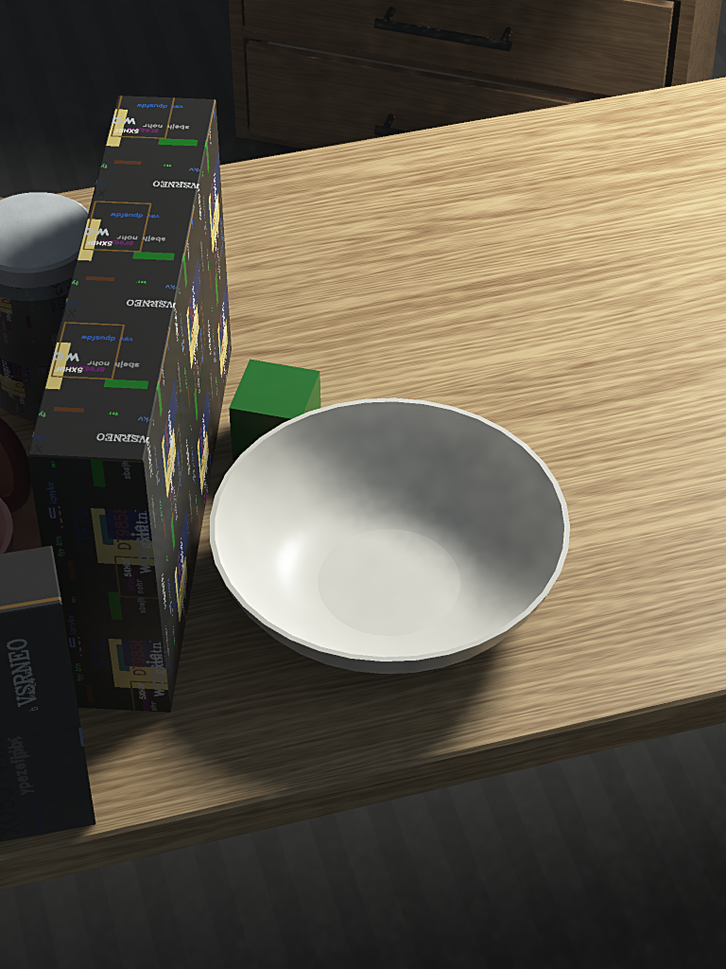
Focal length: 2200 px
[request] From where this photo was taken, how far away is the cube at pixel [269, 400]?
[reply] 1.28 m.
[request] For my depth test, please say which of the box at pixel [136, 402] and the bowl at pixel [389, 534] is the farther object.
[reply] The bowl.
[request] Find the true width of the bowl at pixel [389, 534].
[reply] 0.19 m.
